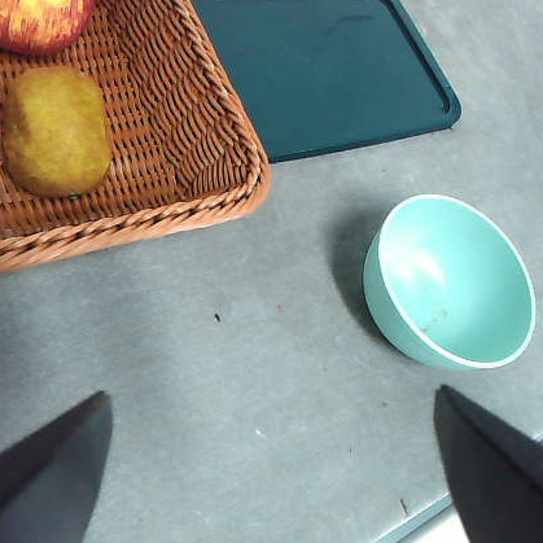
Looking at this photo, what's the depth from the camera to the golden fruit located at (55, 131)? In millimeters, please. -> 302mm
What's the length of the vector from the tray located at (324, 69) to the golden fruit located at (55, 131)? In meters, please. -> 0.261m
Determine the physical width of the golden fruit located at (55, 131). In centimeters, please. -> 5.2cm
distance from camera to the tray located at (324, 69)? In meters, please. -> 0.490m
